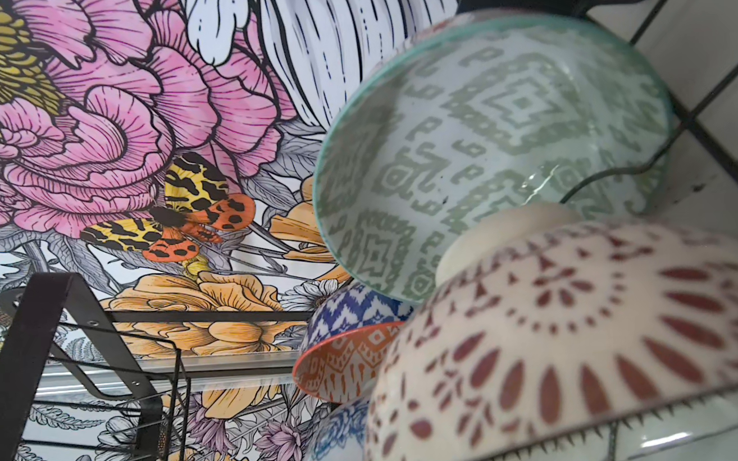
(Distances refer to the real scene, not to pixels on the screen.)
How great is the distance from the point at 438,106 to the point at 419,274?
0.069 metres

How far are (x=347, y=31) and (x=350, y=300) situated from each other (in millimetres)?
143

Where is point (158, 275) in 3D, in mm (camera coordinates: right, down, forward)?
(-219, 47, 406)

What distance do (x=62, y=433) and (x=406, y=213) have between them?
2.122ft

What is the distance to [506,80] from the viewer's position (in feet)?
0.469

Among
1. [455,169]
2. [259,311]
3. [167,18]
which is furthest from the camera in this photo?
[259,311]

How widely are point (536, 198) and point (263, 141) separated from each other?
196mm

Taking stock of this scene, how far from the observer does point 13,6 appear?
206mm

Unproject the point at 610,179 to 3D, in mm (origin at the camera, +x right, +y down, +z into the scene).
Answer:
(86, -17, 132)

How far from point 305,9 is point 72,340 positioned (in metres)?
0.518

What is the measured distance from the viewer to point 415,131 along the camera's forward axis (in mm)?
160

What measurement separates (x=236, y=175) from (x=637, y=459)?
0.963 feet

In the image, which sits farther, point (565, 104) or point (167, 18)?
point (167, 18)

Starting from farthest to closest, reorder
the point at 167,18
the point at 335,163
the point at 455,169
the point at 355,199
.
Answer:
the point at 167,18 > the point at 455,169 > the point at 355,199 > the point at 335,163

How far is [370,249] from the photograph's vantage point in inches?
6.38

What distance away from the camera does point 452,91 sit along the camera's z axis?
0.487 feet

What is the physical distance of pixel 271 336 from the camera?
573 millimetres

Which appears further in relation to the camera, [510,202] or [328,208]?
[510,202]

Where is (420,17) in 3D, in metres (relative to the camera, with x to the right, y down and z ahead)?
(0.030, -0.111, 0.227)

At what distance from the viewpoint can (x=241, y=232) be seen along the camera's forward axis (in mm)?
364

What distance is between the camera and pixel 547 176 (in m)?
0.158

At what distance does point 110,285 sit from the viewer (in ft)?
1.348

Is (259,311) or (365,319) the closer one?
(365,319)
